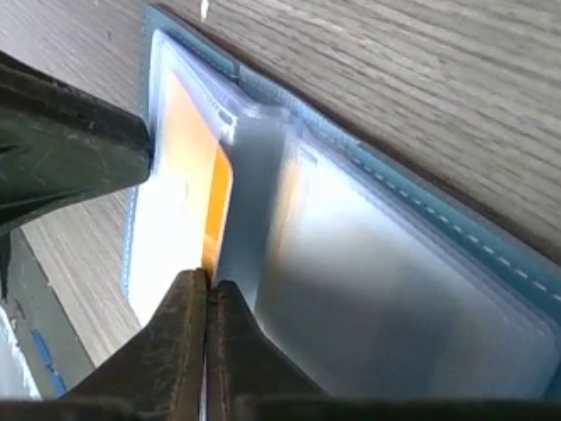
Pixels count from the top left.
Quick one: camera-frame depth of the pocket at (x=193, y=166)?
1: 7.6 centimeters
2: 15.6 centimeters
2
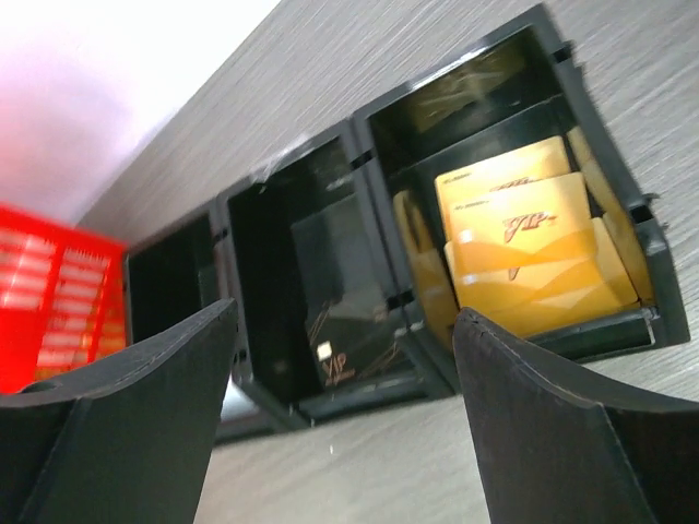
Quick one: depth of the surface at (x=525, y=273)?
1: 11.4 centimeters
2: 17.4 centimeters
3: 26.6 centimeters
3
